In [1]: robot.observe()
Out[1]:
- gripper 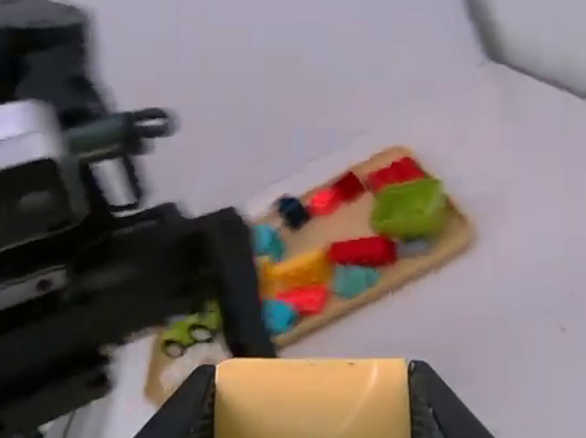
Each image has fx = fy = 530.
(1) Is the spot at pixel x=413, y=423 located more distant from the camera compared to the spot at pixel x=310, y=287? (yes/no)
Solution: No
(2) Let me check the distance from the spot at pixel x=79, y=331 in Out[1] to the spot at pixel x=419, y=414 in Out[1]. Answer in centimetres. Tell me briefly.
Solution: 15.7cm or so.
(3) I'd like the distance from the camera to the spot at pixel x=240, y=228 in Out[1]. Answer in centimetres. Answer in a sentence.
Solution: Its depth is about 20.6cm.
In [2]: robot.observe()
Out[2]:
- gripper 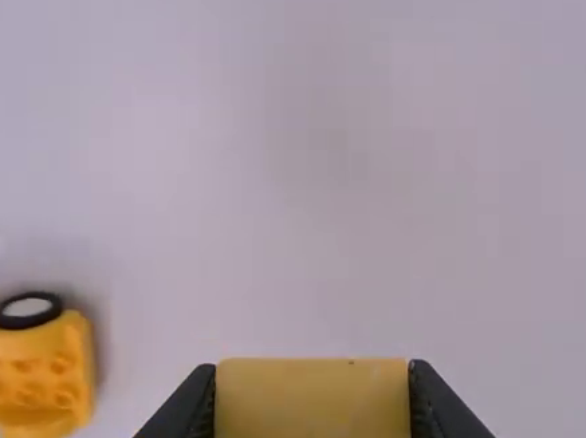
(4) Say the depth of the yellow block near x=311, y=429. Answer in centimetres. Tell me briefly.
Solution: Maybe 8.4cm.
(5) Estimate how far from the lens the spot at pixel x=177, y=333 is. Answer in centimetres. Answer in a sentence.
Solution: I'd say 23.9cm.
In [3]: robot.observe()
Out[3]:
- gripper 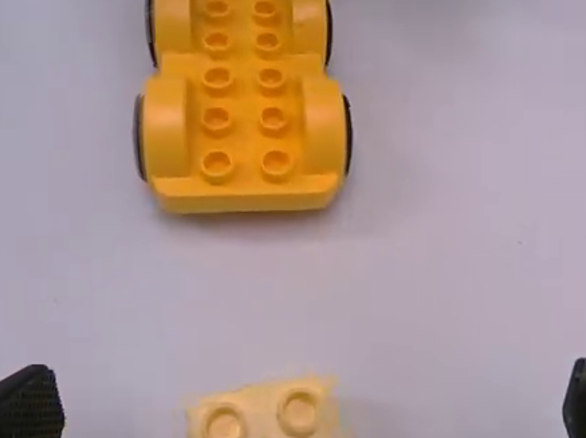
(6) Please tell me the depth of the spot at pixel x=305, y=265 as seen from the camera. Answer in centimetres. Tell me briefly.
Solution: Roughly 15.5cm from the viewpoint.
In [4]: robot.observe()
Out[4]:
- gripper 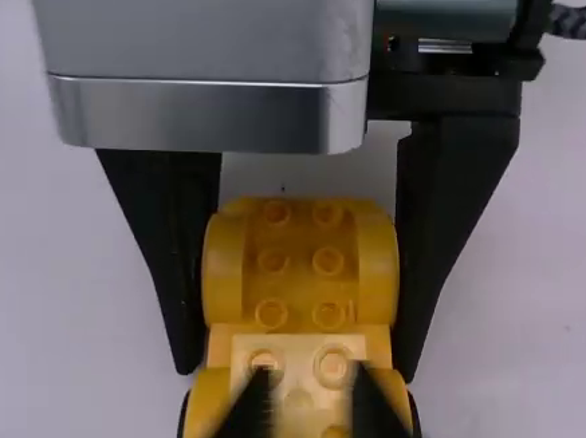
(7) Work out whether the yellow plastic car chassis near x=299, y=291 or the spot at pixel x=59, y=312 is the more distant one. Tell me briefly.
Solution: The spot at pixel x=59, y=312, I'd say.
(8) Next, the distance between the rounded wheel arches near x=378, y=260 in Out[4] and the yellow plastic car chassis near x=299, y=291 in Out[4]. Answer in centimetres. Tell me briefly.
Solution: 2.2cm
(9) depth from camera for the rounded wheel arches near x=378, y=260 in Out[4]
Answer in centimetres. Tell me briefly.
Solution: 13.6cm from the camera.
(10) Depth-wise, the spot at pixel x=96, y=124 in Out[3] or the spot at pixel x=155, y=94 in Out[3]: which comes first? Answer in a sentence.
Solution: The spot at pixel x=155, y=94 in Out[3] is in front.
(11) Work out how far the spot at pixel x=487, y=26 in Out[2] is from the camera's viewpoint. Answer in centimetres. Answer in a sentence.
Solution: Its depth is about 19.1cm.
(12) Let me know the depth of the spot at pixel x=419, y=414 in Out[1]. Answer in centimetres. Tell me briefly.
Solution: Roughly 7.8cm from the viewpoint.
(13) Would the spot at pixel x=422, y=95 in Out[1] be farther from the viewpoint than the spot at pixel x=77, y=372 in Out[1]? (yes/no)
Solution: Yes
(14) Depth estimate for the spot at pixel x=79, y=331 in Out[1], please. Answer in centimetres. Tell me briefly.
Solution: About 20.0cm from the camera.
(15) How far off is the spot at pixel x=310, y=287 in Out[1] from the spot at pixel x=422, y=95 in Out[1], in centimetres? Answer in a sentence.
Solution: The distance is about 43.6cm.
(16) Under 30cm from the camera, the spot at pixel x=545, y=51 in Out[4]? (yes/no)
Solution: Yes
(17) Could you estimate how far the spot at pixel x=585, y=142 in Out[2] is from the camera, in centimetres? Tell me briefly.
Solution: 20.3cm or so.
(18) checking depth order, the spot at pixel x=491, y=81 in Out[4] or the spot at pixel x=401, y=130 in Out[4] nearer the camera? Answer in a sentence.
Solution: The spot at pixel x=491, y=81 in Out[4] is closer.
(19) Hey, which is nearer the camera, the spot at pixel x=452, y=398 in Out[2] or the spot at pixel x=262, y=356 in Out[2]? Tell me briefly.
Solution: Closer: the spot at pixel x=452, y=398 in Out[2]
